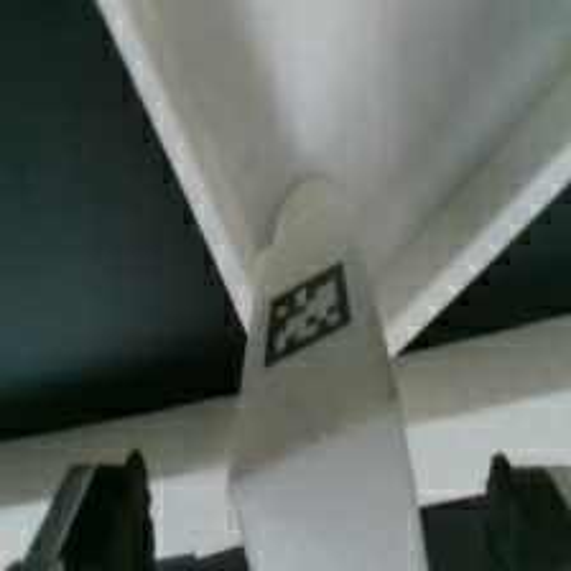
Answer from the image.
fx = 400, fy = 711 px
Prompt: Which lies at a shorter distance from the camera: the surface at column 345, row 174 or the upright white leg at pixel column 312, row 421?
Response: upright white leg at pixel column 312, row 421

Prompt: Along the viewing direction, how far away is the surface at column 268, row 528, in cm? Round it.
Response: 8

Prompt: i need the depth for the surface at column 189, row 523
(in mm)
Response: 153

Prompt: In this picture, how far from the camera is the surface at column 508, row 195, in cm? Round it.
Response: 14

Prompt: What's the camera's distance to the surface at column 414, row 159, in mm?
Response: 155

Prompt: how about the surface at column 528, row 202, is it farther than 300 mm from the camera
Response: no

